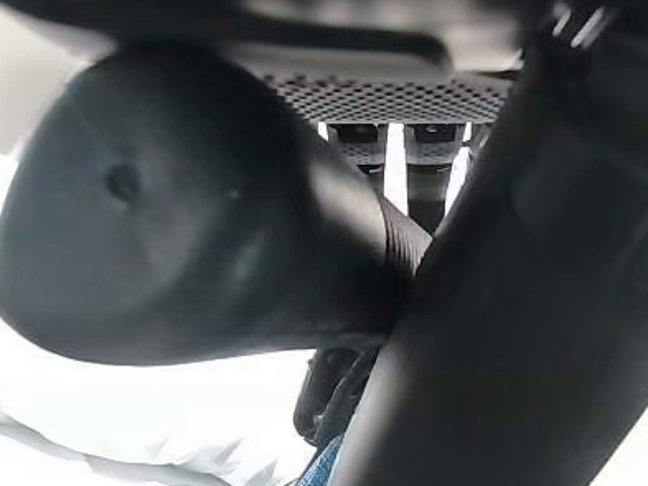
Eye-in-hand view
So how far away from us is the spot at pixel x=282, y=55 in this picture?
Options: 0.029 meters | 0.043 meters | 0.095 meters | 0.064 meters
0.064 meters
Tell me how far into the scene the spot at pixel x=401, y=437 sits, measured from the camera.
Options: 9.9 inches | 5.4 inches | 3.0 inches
3.0 inches
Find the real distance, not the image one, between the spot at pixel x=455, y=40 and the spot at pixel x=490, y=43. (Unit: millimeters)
4 millimeters.
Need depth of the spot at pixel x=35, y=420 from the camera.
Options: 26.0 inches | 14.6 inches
14.6 inches
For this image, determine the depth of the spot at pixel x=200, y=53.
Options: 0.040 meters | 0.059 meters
0.059 meters
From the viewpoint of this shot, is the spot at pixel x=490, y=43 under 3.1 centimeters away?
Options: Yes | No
No
